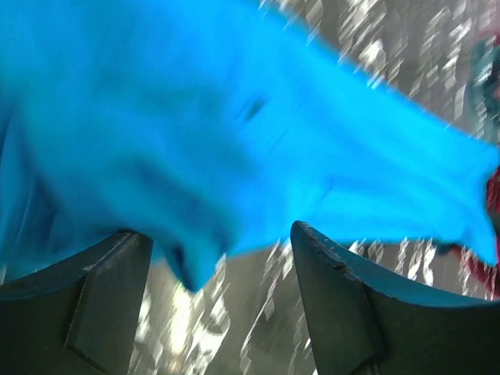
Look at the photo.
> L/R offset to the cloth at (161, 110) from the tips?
3 cm to the left or so.
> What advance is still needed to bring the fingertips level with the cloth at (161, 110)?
5 cm from the fingertips.
